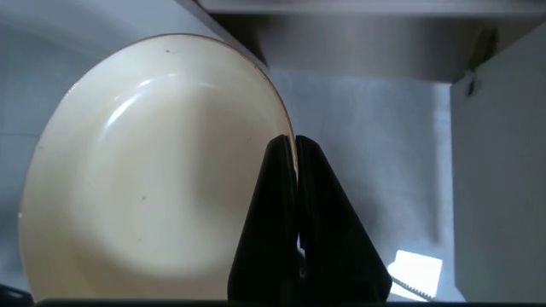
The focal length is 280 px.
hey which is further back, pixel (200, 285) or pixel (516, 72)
The more distant is pixel (516, 72).
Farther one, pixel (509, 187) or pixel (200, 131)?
Pixel (509, 187) is further away.
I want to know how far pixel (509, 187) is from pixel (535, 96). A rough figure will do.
The distance is about 10 cm.
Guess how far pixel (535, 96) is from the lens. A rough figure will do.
It's 25 cm away.
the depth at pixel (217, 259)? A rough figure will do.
The depth is 14 cm.
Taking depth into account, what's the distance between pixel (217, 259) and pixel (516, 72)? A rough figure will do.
~33 cm
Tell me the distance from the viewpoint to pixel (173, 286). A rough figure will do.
14 cm from the camera.
